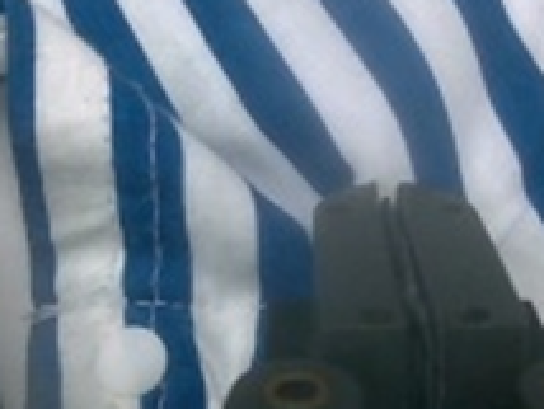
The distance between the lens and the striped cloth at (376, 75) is 14.7 centimetres.
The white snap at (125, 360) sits 11.5 centimetres from the camera.
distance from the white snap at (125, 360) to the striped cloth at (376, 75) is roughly 6.7 centimetres
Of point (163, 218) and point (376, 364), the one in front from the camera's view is point (376, 364).
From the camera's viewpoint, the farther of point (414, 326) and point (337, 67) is point (337, 67).
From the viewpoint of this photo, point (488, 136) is 14.2 centimetres away.
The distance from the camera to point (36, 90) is 13.5 centimetres.
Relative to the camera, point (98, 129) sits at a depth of 13.0 centimetres.
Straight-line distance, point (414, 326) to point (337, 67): 7.4 centimetres.
